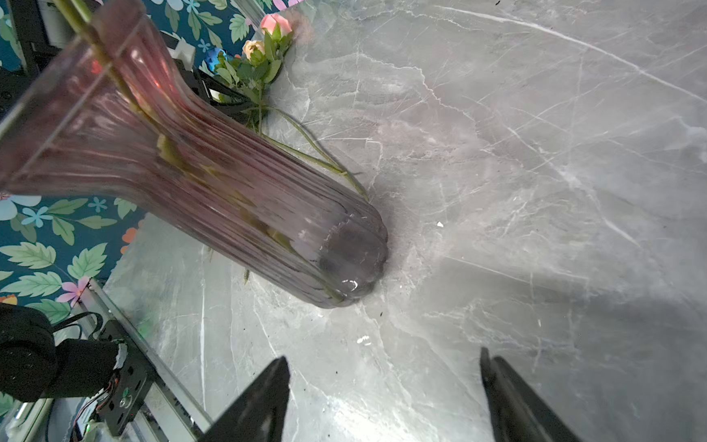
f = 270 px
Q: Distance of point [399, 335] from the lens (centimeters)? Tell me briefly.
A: From the lens, point [399, 335] is about 22 cm away.
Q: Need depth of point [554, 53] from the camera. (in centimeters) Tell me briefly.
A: In camera coordinates, point [554, 53] has a depth of 23 cm.
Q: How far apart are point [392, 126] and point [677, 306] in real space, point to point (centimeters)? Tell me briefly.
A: Between point [392, 126] and point [677, 306], the distance is 27 cm.
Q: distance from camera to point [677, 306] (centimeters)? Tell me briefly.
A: Point [677, 306] is at a depth of 13 cm.
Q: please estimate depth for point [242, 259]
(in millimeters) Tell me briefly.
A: The camera sees point [242, 259] at a depth of 185 mm.
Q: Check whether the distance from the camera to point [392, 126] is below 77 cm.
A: yes
